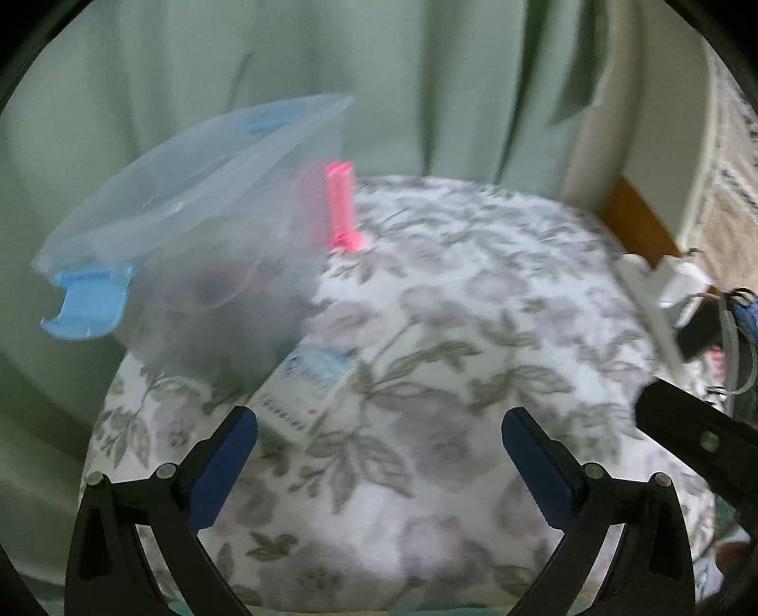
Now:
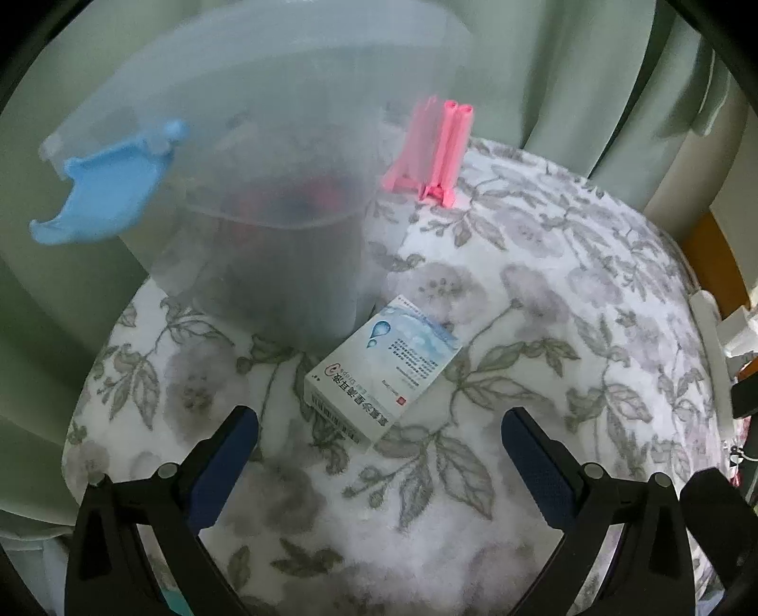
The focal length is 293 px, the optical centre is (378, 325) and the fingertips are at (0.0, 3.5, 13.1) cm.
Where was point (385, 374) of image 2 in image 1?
[299, 395]
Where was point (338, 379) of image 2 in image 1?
[266, 404]
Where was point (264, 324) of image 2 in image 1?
[217, 375]
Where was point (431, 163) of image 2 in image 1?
[330, 219]
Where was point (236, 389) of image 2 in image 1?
[204, 426]
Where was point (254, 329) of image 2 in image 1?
[211, 380]
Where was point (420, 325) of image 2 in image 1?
[323, 354]
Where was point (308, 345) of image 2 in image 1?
[250, 384]
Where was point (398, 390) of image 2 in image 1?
[309, 405]
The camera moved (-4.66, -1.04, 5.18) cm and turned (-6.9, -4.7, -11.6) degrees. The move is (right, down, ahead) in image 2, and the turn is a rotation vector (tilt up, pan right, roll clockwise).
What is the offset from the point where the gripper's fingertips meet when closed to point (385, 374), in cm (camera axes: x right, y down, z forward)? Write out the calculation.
In image 1: (299, 395)
Lens distortion: too large to triangulate
Depth by eye ≈ 14.2 cm
Right of the camera = (x − centre x) × depth ÷ focal length = (385 − 378) × 14.2 ÷ 293 = 0.3 cm
Down from the camera = (y − centre y) × depth ÷ focal length = (374 − 325) × 14.2 ÷ 293 = 2.4 cm
From the fingertips = (right, down, depth) − fingertips = (0.3, 2.4, 14.2) − (0.0, 3.5, 13.1) = (0.3, -1.1, 1.1) cm
If I closed now, would that point be between the fingertips? maybe
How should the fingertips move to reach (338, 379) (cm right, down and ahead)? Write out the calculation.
In image 1: (266, 404)
Lens distortion: too large to triangulate
Depth by eye ≈ 14.0 cm
Right of the camera = (x − centre x) × depth ÷ focal length = (338 − 378) × 14.0 ÷ 293 = -1.9 cm
Down from the camera = (y − centre y) × depth ÷ focal length = (379 − 325) × 14.0 ÷ 293 = 2.6 cm
From the fingertips = (right, down, depth) − fingertips = (-1.9, 2.6, 14.0) − (0.0, 3.5, 13.1) = (-1.9, -0.9, 0.9) cm
If I closed now, would that point be between the fingertips? maybe
